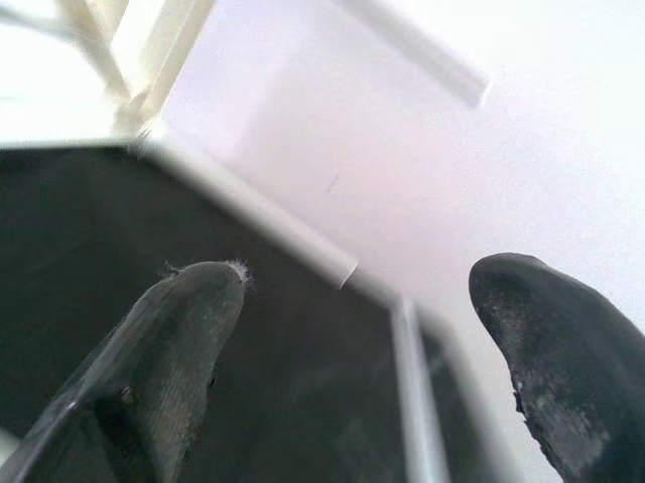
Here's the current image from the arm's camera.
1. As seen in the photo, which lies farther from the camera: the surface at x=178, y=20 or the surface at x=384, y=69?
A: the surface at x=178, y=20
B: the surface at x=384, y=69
B
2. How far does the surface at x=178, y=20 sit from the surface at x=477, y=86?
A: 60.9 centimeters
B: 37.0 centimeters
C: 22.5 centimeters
B
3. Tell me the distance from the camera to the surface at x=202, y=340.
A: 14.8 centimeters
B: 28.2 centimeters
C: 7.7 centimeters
C
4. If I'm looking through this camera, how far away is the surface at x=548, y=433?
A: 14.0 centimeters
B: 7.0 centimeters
B
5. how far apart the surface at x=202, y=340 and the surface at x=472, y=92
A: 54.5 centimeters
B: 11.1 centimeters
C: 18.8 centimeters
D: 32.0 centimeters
A
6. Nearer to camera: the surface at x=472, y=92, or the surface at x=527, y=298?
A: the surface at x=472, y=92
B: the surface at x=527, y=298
B
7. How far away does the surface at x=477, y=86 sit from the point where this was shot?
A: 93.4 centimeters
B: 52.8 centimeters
B
